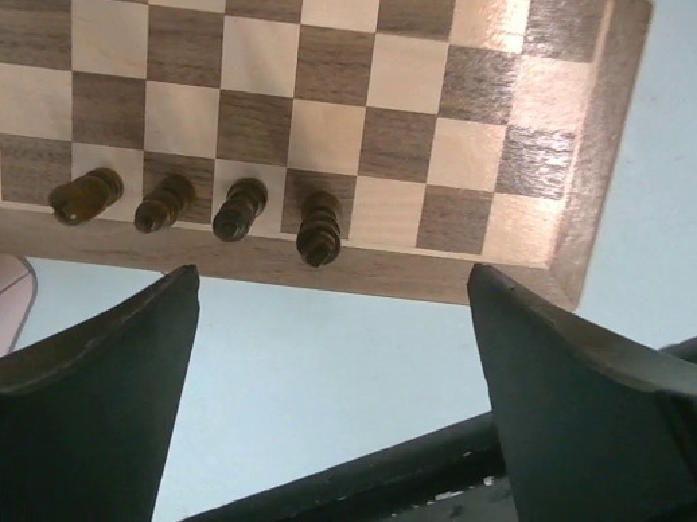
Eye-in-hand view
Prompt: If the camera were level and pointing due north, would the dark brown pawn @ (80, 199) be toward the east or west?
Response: west

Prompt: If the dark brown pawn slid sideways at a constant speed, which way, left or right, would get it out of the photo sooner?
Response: left

